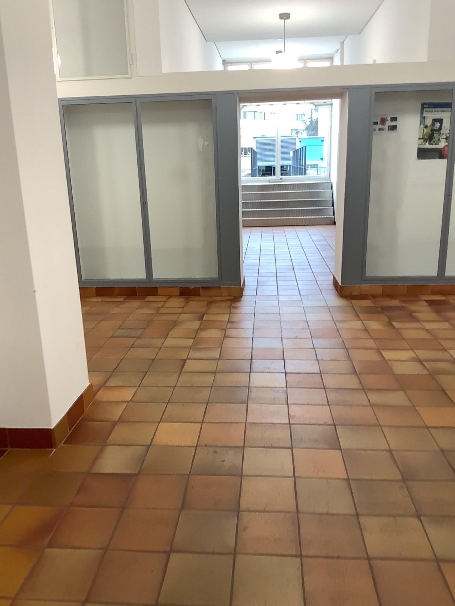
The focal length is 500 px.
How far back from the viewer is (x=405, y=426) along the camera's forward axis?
2.83m

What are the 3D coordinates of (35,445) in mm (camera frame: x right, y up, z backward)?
(-1023, -797, -2699)

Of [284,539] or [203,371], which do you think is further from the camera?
[203,371]

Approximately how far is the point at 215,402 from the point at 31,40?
2.23 meters

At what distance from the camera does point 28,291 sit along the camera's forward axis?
250 cm

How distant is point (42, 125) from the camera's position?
257 cm

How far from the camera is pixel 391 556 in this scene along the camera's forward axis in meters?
1.92

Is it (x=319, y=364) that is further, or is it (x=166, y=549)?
(x=319, y=364)

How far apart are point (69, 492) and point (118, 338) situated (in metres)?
2.16

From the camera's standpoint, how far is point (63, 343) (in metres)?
2.83

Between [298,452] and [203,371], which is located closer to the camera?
[298,452]

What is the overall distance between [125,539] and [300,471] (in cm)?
89

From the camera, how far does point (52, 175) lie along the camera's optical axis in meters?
2.69

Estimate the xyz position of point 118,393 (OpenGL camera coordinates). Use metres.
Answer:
(-0.71, -0.64, -3.33)

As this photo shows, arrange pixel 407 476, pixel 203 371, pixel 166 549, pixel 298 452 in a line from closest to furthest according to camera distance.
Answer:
pixel 166 549, pixel 407 476, pixel 298 452, pixel 203 371

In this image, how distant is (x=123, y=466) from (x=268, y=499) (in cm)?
76

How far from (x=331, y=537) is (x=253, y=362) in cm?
188

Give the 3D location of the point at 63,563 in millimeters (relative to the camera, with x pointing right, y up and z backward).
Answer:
(-620, -1020, -1923)

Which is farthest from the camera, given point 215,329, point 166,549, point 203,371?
point 215,329

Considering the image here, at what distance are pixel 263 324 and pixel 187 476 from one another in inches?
94.5

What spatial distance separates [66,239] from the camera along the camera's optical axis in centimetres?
284

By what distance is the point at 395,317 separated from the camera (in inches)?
190

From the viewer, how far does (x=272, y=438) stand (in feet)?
9.05
